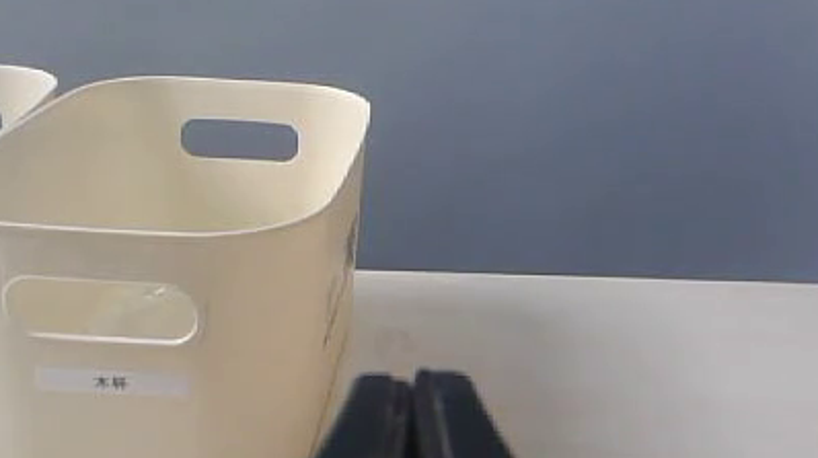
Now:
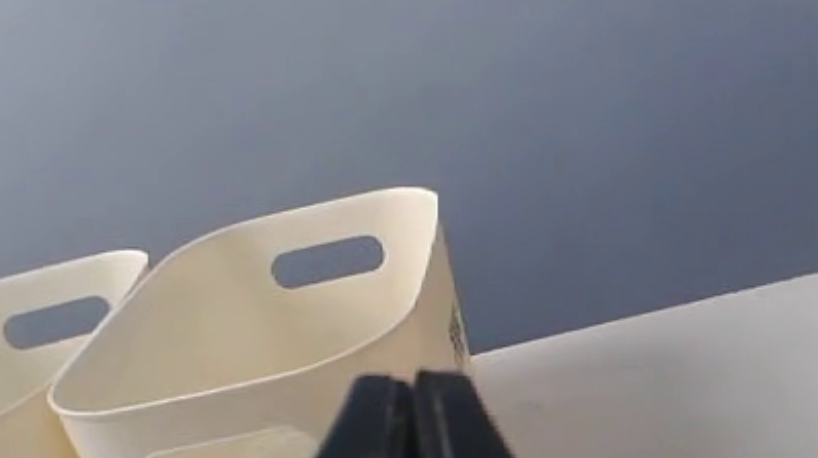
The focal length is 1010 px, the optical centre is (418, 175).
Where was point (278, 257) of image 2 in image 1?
[191, 121]
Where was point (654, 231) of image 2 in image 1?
[552, 201]
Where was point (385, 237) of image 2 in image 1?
[305, 132]
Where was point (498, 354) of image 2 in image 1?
[381, 275]
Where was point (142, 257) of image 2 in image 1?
[50, 81]
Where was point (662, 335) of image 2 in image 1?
[539, 299]
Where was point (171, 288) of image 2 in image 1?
[75, 120]
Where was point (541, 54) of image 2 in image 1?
[498, 0]
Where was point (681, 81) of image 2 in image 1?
[621, 66]
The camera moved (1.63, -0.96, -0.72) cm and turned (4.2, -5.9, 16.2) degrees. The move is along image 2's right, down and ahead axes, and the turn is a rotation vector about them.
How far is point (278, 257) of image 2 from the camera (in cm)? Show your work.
In image 1: (191, 121)
Lens distortion: small
With the camera's turn undone = (191, 121) rotated by (-4.2, 5.9, -16.2) degrees = (301, 244)
Parallax in x = 301 - 278 = 23 px
Pixels from centre = 301 - 418 = -117 px
Depth = (focal length * move right - pixels from centre * move ahead) / parallax = (1010 * 1.63 - (-117) * (-0.72)) / 23 = (1646.3 - 84.24) / 23 = 1562.06 / 23 = 67.9 cm
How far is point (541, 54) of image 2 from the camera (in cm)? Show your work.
In image 1: (498, 0)
Lens distortion: small
With the camera's turn undone = (498, 0) rotated by (-4.2, 5.9, -16.2) degrees = (559, 43)
Parallax in x = 559 - 541 = 18 px
Pixels from centre = 559 - 418 = 141 px
Depth = (focal length * move right - pixels from centre * move ahead) / parallax = (1010 * 1.63 - 141 * (-0.72)) / 18 = (1646.3 - (-101.52)) / 18 = 1747.82 / 18 = 97.1 cm
